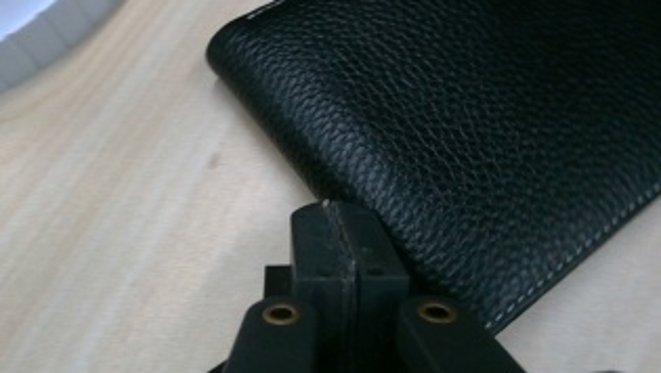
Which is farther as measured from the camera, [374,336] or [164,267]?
[164,267]

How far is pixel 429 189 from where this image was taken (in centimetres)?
11.0

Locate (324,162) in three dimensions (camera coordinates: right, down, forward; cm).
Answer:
(-0.2, -0.6, 11.2)

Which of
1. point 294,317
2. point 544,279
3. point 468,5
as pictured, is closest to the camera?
point 294,317

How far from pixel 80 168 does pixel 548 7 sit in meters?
0.136

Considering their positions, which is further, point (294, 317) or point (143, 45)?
point (143, 45)

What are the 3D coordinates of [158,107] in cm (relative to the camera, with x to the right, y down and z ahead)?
(-5.0, -2.3, 13.0)

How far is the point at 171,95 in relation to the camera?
131 millimetres

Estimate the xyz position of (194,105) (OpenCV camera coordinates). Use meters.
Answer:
(-0.040, -0.023, 0.131)

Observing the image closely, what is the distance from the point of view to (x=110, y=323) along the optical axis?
10.8 centimetres

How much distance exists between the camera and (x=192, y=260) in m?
0.115

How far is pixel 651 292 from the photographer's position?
0.387 feet

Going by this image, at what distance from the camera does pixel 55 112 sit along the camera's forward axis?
128 millimetres

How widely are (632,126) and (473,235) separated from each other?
5.1 cm

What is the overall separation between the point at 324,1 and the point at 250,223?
6.4 cm

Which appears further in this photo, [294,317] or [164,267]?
[164,267]

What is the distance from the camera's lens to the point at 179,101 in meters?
0.131

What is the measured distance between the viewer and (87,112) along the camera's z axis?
0.420 feet

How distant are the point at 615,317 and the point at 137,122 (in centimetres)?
13.6

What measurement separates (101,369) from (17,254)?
0.039 meters

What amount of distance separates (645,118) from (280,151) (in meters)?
0.091

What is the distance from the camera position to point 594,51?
0.414ft

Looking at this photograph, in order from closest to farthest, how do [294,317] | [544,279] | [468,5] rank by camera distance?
[294,317] → [544,279] → [468,5]
